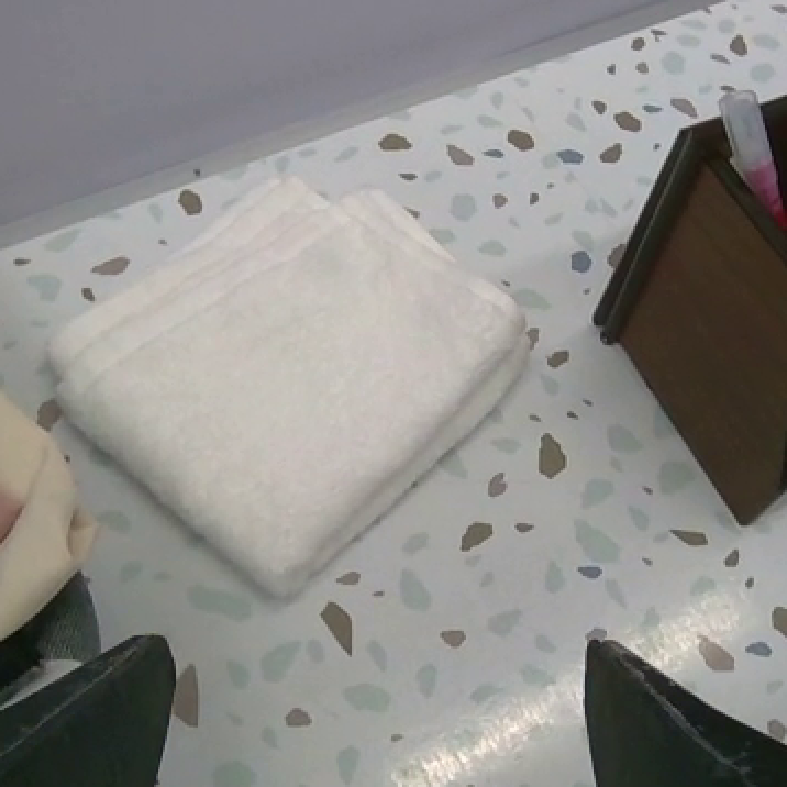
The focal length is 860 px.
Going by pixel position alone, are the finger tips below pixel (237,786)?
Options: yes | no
no
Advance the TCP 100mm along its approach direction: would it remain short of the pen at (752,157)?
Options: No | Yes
Yes
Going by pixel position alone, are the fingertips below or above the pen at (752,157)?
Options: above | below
below
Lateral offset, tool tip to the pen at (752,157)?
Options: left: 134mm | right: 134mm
right: 134mm
